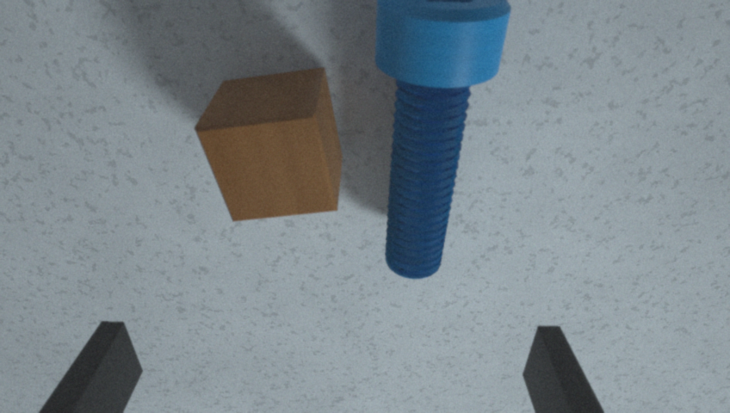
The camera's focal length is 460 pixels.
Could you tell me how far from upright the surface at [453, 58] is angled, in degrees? 85 deg
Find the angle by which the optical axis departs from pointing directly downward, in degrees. 38 deg
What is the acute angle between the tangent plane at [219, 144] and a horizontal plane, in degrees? 0 deg
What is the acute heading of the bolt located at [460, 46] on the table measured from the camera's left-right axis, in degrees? 89 deg
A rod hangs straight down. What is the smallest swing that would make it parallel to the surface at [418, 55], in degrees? 65 deg
